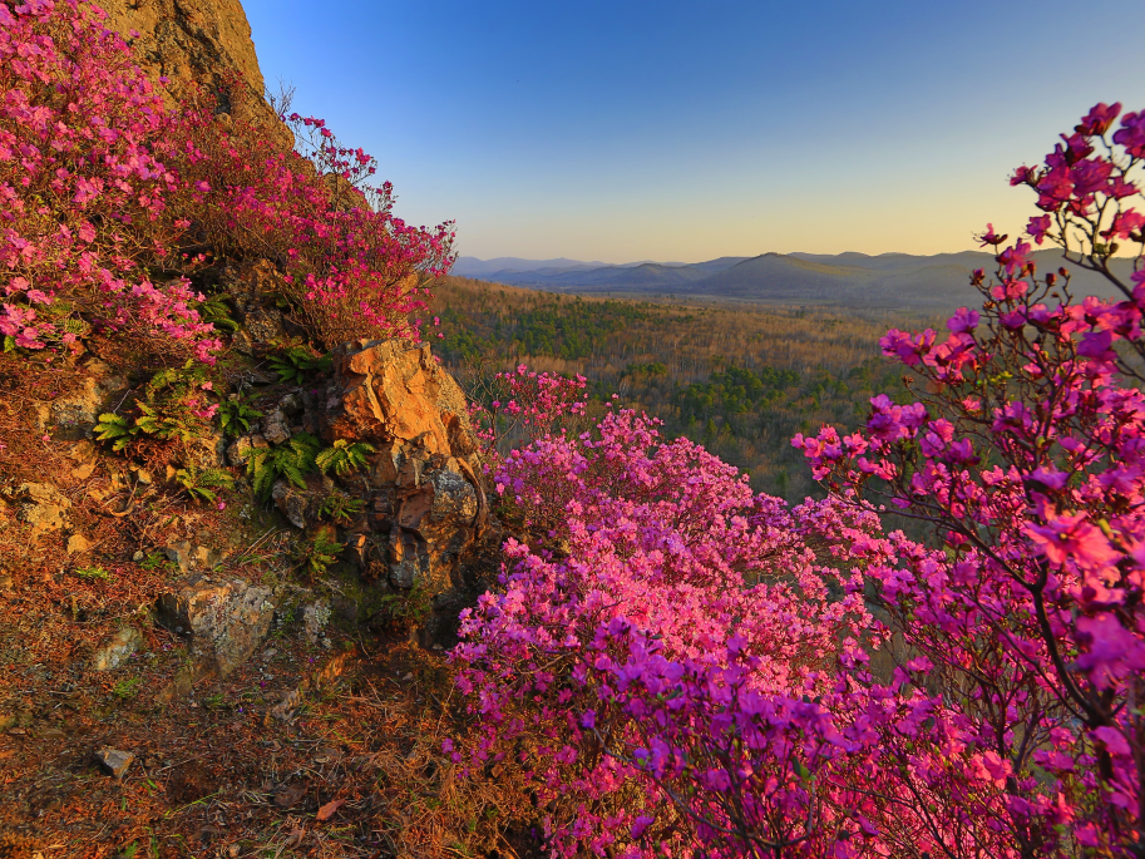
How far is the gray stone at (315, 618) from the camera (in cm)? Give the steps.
Endpoints: (304, 604), (315, 642)
Physical span ~ 33.3 cm
Span in the image = sqrt((315 - 304)**2 + (642 - 604)**2) = 40 px
Focal length ~ 480 px
Depth = focal length * physical span / span in the image = 480 * 33.3 / 40 = 399.6 cm
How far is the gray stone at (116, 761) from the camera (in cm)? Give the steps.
Endpoints: (94, 757), (134, 757)
Physical span ~ 23.0 cm
Span in the image = 134 - 94 = 40 px
Depth = focal length * physical span / span in the image = 480 * 23.0 / 40 = 276.0 cm
